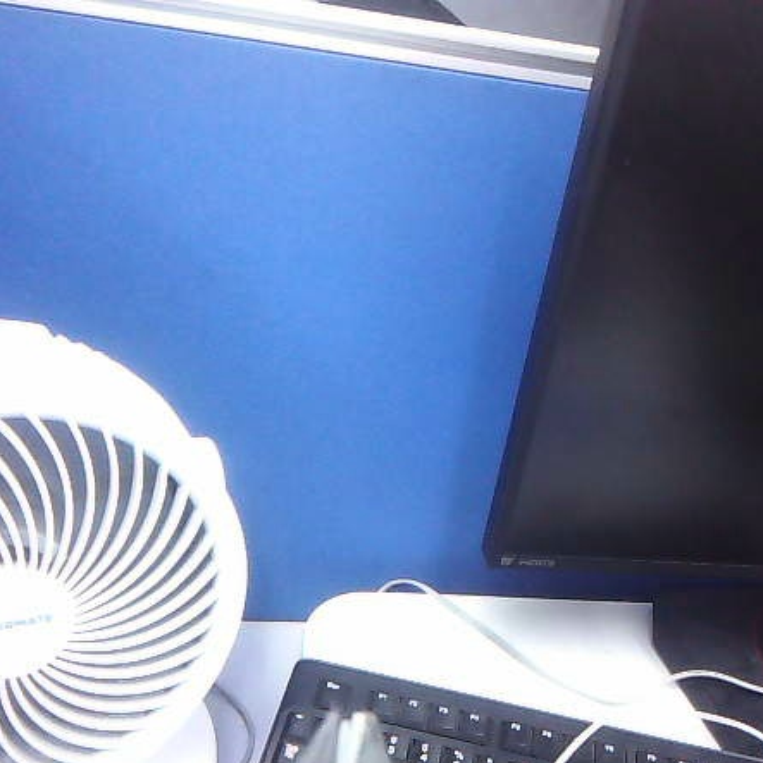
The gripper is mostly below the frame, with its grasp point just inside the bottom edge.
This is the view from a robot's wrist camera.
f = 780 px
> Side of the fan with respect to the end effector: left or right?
left
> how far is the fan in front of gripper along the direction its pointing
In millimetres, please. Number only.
179
